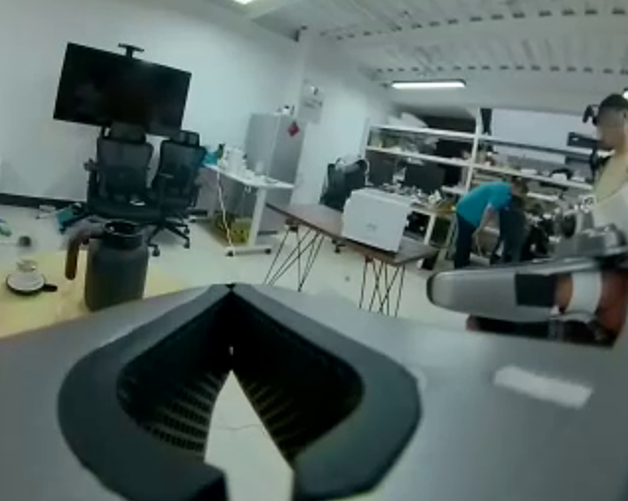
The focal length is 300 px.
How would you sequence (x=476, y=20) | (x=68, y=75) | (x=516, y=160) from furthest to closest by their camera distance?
(x=516, y=160) → (x=476, y=20) → (x=68, y=75)

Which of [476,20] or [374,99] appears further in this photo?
[374,99]

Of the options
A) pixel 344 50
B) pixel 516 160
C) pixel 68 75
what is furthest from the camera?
pixel 516 160

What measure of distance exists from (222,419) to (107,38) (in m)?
3.339

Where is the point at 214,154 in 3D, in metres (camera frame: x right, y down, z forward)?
(-1.175, -1.108, 3.286)

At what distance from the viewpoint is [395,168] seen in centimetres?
499.8

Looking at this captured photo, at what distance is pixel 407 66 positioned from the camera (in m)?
4.461

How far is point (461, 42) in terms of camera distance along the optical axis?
126.67 inches

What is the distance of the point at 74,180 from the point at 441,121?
246.27 inches

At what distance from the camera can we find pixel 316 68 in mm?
3816

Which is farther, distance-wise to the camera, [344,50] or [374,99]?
[374,99]

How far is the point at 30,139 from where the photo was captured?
1.919 m

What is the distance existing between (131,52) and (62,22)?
34.11 inches

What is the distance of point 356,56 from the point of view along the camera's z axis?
430.7 cm

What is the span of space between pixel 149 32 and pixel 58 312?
10.494ft

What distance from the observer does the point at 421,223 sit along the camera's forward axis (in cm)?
483.3

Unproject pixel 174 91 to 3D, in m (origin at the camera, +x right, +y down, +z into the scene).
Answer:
(-1.313, -1.480, 2.345)

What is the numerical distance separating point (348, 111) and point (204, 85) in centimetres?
258.1

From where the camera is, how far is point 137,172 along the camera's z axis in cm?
226.6

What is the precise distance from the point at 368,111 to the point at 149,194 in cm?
414.6

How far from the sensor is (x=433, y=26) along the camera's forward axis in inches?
115.18

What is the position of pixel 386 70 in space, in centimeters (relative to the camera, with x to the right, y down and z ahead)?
(146.5, -313.8, 480.5)

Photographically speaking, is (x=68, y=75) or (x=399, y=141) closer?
(x=68, y=75)
